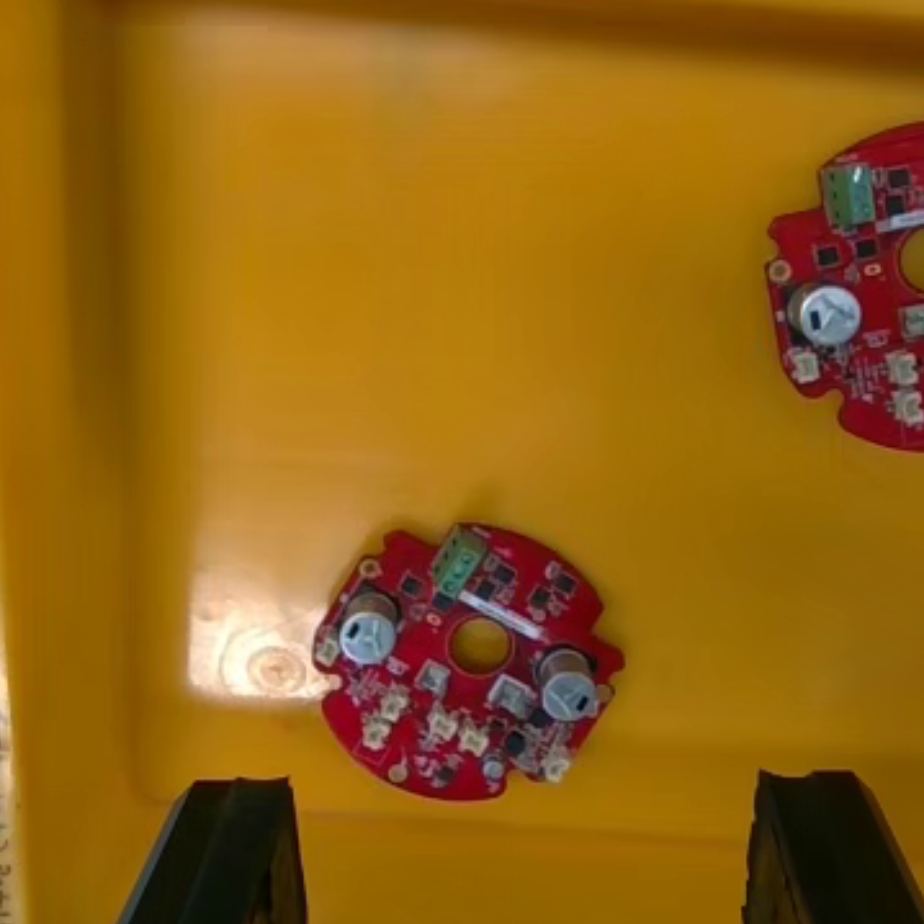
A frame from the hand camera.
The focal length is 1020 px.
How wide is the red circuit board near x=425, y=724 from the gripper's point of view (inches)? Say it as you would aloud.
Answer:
Four inches.
